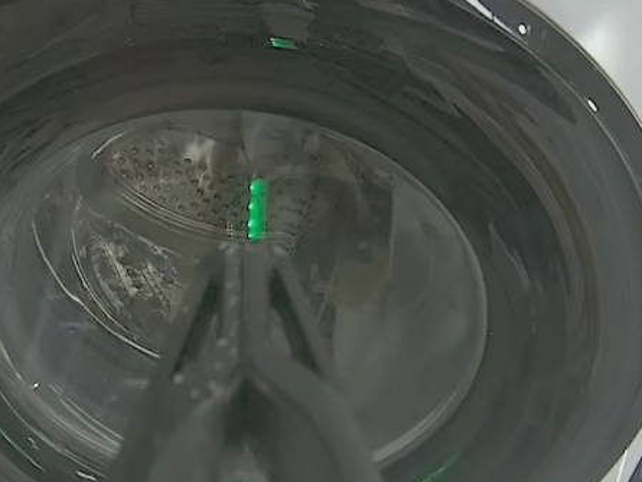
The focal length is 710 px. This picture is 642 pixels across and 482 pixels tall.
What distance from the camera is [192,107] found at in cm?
32.3

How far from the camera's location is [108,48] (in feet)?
0.969

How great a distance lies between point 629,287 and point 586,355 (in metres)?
0.050

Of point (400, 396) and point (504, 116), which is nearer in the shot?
point (504, 116)

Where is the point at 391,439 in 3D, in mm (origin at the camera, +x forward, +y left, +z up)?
(483, -48, -133)

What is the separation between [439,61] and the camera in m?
0.294

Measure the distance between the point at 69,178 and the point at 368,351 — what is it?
8.60 inches

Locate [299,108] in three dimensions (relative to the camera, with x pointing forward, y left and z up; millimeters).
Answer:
(322, 9, 60)

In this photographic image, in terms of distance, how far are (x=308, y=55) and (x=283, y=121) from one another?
85 millimetres

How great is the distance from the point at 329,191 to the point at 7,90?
0.182 m

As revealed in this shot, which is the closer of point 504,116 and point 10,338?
point 504,116

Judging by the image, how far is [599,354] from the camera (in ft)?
1.298

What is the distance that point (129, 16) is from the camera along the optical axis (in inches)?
11.21

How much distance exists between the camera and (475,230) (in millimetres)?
363

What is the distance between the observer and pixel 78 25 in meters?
0.286

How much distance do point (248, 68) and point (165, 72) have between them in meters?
0.037

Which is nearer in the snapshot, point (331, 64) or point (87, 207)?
point (331, 64)

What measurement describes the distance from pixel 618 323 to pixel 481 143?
0.441ft

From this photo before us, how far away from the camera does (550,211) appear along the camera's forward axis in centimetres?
34.5

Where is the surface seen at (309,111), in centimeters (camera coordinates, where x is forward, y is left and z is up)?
(32.3, 0.4, 5.9)

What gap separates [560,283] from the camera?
1.223ft
